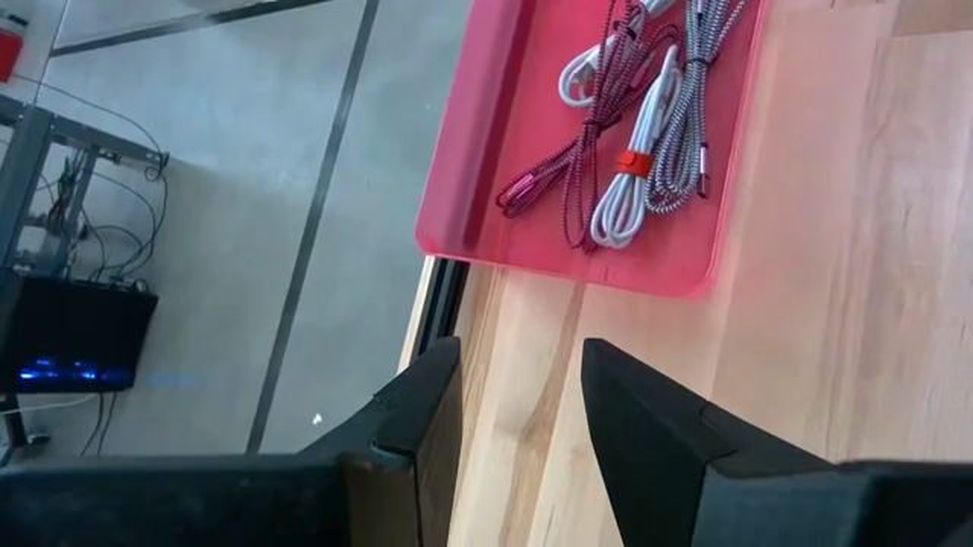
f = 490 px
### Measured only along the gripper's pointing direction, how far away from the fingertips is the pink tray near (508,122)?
Close to 11.8 inches.

